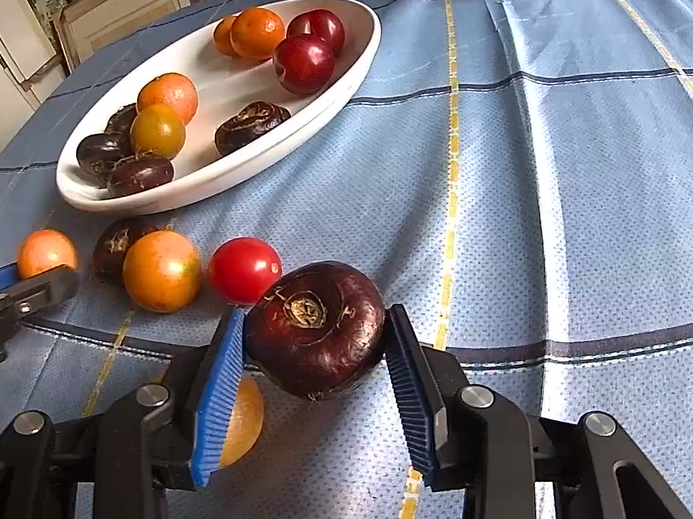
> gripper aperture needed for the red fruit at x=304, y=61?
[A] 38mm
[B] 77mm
[A]
